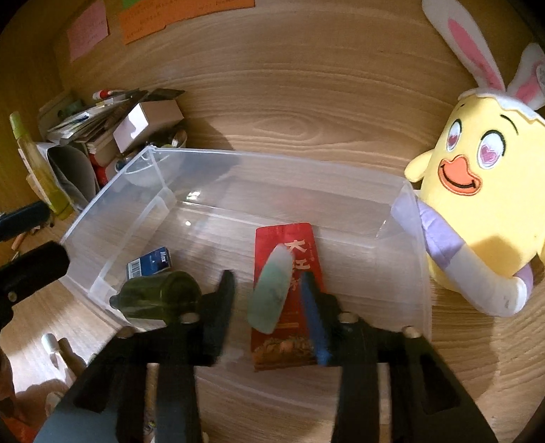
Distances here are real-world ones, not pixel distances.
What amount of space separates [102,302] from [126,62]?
1.074 ft

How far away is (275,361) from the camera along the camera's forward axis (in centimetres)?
11.2

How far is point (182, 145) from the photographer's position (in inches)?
9.81

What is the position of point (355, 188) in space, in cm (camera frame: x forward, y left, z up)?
(17.0, -6.8, 2.7)

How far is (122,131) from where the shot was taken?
0.697 feet

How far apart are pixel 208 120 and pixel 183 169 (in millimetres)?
98

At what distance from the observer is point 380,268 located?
0.574 feet

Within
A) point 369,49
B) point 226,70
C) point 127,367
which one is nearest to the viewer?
point 127,367

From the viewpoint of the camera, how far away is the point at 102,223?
15.7 centimetres

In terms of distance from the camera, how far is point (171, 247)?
0.679 ft

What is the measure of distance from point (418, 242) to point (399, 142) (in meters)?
0.153

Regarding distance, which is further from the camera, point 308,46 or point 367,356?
point 308,46

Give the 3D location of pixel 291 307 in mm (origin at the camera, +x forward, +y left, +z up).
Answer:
(139, -13, -58)

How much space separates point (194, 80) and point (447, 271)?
1.045 ft

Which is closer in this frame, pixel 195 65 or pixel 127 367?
pixel 127 367

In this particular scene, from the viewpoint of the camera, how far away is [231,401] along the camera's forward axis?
0.373ft

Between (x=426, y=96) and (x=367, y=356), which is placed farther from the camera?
(x=426, y=96)

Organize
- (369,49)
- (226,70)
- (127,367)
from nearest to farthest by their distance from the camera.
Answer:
(127,367) → (369,49) → (226,70)

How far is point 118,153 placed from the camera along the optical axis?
244 millimetres

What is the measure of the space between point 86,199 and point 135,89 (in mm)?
183

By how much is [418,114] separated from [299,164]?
15.5cm

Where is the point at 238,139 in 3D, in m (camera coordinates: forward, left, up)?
(0.273, 0.045, 0.110)

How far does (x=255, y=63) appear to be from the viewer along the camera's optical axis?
0.634 feet
